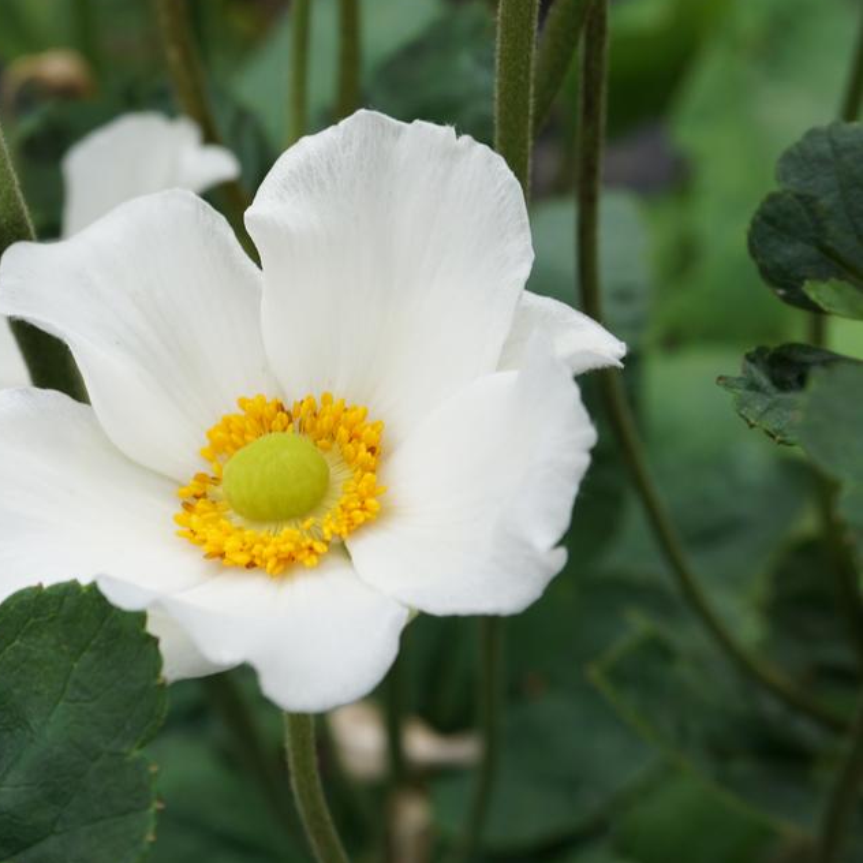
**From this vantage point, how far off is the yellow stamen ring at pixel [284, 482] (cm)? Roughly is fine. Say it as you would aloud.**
Twenty-four centimetres.

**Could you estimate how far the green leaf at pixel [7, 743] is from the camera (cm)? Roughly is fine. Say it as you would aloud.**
Twenty-three centimetres.

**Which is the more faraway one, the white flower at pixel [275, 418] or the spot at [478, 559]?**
The white flower at pixel [275, 418].

